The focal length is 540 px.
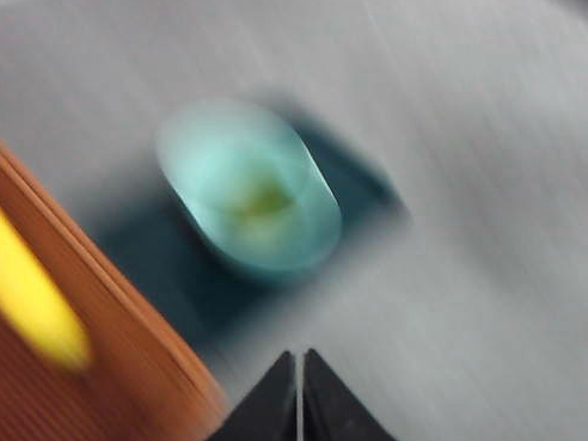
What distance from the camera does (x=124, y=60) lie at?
562 mm

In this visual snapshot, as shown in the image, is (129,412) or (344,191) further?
(344,191)

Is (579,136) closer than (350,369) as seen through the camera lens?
No

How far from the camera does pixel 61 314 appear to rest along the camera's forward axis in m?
0.353

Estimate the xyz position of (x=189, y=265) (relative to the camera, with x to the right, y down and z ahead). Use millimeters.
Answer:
(-82, 36, 427)

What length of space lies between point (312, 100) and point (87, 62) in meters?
0.230

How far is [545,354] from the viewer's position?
43.5 centimetres

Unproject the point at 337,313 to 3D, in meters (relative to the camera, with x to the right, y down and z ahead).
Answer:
(0.035, 0.074, 0.428)

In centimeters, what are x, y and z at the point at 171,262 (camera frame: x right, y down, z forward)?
(-9.6, 3.3, 42.7)

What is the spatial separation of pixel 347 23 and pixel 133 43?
27.1cm

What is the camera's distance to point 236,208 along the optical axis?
0.468 m

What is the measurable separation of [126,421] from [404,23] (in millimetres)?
600

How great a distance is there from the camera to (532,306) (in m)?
0.465

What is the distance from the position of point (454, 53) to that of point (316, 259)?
0.401m

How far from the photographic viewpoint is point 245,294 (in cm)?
42.1

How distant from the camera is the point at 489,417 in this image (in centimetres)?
39.1

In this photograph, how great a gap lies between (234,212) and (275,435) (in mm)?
386

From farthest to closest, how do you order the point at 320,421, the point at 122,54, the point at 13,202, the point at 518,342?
the point at 122,54
the point at 518,342
the point at 13,202
the point at 320,421

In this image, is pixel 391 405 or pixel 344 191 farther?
pixel 344 191

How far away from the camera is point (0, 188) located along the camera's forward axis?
38.5cm

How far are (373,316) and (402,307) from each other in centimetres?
2.7

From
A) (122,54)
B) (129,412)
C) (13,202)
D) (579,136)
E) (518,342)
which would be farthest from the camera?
(579,136)

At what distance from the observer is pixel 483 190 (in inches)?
21.72
